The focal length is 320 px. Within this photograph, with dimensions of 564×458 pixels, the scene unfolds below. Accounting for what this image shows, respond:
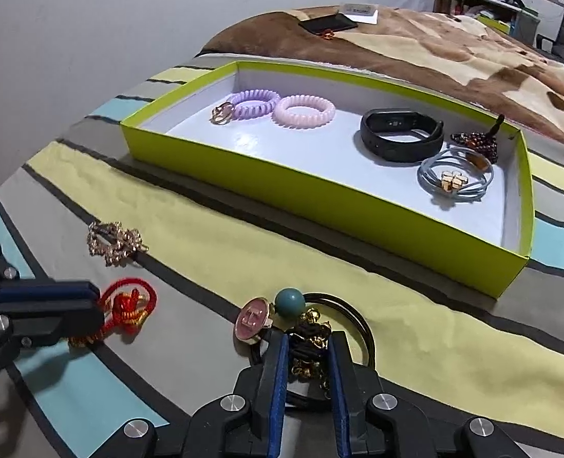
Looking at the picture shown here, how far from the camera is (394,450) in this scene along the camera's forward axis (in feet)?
0.178

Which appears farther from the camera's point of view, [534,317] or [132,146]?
[132,146]

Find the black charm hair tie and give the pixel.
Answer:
(307,344)

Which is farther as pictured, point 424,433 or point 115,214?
point 115,214

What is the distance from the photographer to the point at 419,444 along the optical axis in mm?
53

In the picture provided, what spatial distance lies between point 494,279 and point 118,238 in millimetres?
203

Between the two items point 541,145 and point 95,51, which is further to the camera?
point 95,51

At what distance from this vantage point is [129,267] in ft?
0.521

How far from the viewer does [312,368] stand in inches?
4.46

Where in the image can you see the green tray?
(323, 190)

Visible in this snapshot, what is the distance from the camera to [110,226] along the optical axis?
180 millimetres

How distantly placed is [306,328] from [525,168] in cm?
17.2

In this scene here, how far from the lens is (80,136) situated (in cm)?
29.2

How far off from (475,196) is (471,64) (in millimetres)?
642

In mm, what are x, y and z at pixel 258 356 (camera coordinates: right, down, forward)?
(-10, 51, 120)

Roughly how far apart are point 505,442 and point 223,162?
177 mm

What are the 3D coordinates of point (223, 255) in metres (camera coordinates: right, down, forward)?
(-0.030, 0.013, 0.158)

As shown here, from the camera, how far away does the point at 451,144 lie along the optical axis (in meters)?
0.223

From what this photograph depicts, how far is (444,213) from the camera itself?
0.169 meters
